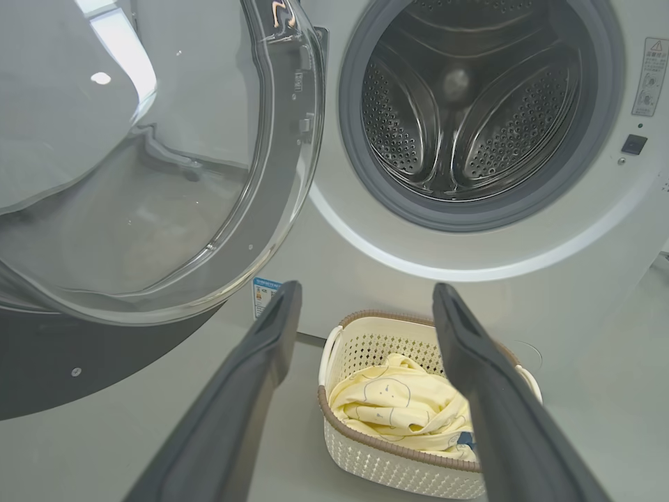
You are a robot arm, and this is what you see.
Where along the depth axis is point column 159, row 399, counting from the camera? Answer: Roughly 22.2 in from the viewpoint.
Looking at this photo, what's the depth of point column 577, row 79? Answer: About 14.8 in.
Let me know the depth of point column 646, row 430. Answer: It's roughly 22.0 in from the lens.
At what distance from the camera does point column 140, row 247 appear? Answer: Somewhere near 10.9 in.
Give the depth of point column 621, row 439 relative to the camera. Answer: The camera is 21.3 in from point column 621, row 439.
